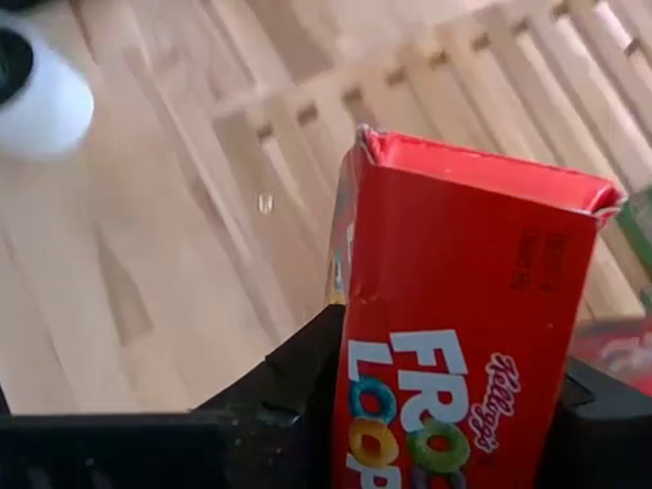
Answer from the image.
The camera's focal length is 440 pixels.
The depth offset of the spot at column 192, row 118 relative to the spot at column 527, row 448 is three hundred seventy-six millimetres.
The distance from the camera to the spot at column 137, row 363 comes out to three hundred ninety-three millimetres.
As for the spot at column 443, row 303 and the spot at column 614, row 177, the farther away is the spot at column 614, row 177.
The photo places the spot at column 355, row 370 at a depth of sixty-seven millimetres.
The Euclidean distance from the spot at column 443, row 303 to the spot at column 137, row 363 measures three hundred eighty-seven millimetres.
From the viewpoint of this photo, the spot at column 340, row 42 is four hundred forty-five millimetres away.
